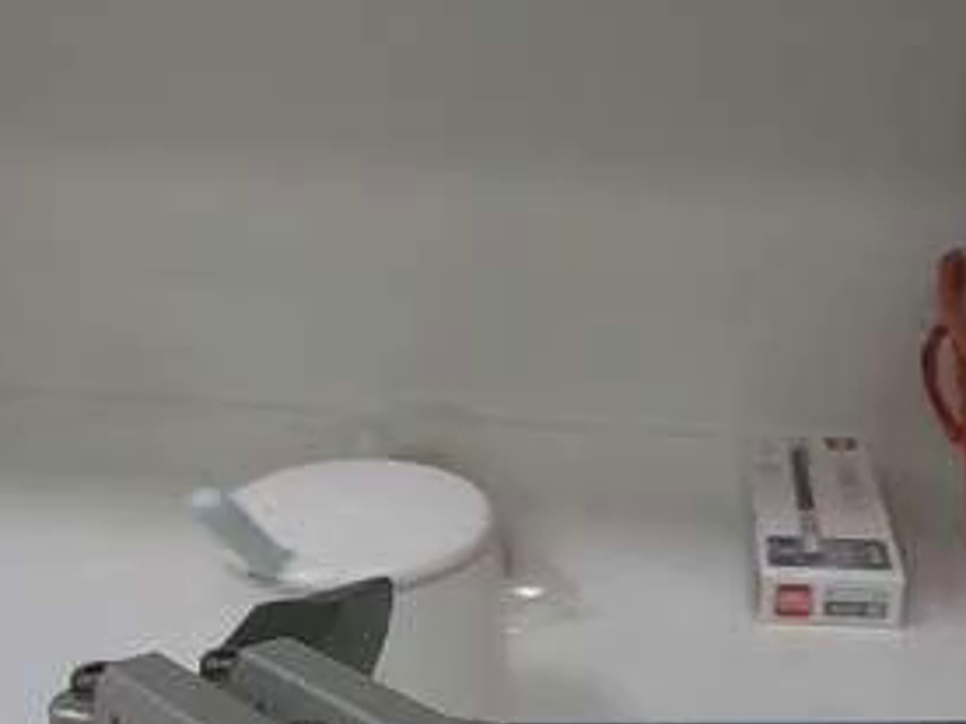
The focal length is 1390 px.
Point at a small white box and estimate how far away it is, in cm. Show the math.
Pixel: (831, 564)
Opposite edges: (754, 533), (890, 533)
Size in the image = 890 - 754 = 136 px
Physical size ≈ 5.7 cm
Distance = focal length * physical size / size in the image = 1390 * 5.7 / 136 = 58.3 cm
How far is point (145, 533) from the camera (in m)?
0.61
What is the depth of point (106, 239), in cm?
73.7
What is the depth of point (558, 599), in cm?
56.6
